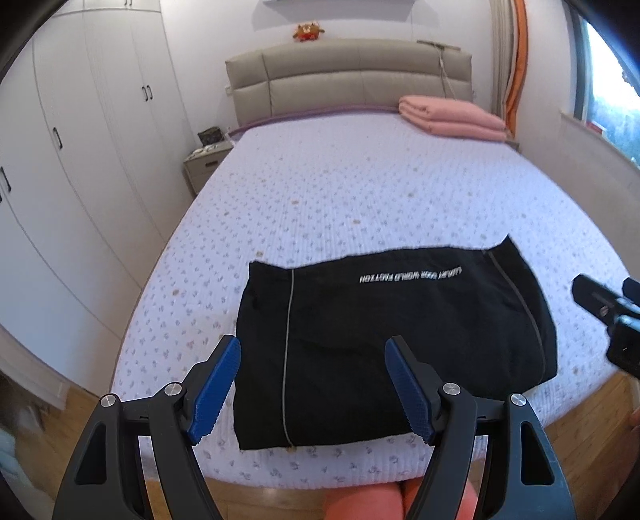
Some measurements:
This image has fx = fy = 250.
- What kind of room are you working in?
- I'm in a bedroom with white wardrobes along one wall and a wooden floor.
- how far away is the bed at <360, 188> from point <421, 355>
- 53.3 cm.
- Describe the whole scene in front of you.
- A large bed with a padded beige headboard and a white patterned sheet fills most of the view, with a black piece of fabric spread near its foot and folded pink bedding by the headboard. Tall white wardrobes stand on the left next to a small nightstand, and a window with an orange curtain beside it is on the right. Black gripper arms with blue pads reach in from the bottom.
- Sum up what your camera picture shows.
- Black grippers with blue pads are held over a bed where a dark piece of fabric with white lettering is laid out.
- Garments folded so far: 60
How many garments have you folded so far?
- 60 garments.
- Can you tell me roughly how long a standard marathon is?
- A standard marathon is about 42.2 kilometres long.
- Depth reading at the bed at <360, 188>?
- 68.8 cm.
- closest to cam between point <486, 213> and point <328, 290>?
- Point <328, 290>.
